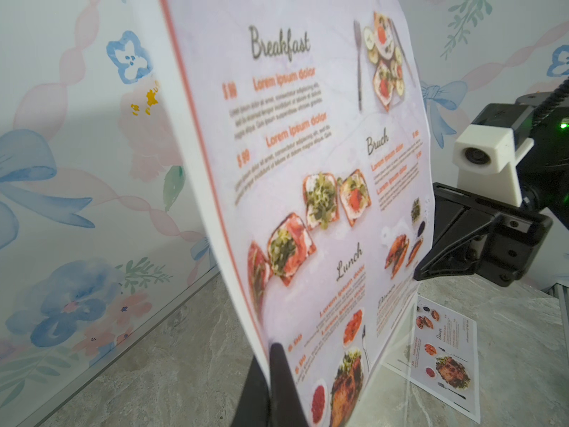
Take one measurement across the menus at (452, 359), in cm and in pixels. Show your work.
Actual span ≈ 14.7 cm
Edge pixels: (409, 361), (477, 358)
Span in pixels = √((477 - 409)² + (361 - 358)²) = 68 px
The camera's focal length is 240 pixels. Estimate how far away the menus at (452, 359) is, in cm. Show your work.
Depth = focal length × actual span / span in pixels = 240 × 14.7 / 68 = 51.9 cm
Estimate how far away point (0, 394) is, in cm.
36.5
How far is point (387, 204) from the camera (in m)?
0.16
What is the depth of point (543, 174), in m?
0.24
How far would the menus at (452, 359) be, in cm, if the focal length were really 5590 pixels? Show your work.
Depth = focal length × actual span / span in pixels = 5590 × 14.7 / 68 = 1208.4 cm
